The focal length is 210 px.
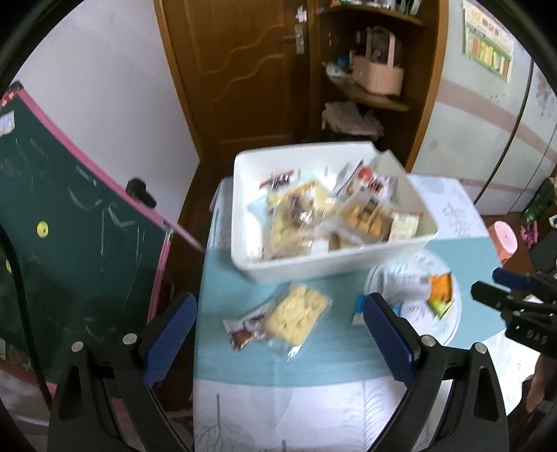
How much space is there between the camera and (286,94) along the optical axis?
1.15m

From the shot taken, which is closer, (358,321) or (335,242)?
(358,321)

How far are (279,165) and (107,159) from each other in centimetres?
69.0

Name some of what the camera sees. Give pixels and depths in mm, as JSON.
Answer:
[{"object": "orange pack", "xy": [440, 285], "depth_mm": 262}, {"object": "white bin", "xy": [334, 269], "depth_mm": 310}, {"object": "yellow cracker pack", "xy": [296, 315], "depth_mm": 271}, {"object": "wooden door", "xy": [240, 70], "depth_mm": 992}, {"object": "small brown packet", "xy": [244, 329], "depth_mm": 278}]

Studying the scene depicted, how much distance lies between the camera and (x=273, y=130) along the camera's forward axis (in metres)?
1.37

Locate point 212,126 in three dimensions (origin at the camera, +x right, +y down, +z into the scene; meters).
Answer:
(-0.452, -0.768, 1.318)

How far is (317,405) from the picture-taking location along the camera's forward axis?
8.70 inches

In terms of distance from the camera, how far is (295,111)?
124.7 cm

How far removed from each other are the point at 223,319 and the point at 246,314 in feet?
0.12

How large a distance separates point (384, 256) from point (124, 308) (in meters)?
0.53

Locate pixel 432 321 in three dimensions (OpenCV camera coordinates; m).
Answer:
(0.257, 0.141, 0.264)

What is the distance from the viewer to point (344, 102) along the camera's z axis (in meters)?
1.11

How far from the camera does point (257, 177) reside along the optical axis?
43.2cm

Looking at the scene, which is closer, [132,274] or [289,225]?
[289,225]

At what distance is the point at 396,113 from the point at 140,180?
3.547 feet

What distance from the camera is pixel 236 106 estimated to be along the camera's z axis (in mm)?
1201

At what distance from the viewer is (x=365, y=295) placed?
0.998 feet

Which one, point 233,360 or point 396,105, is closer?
point 233,360
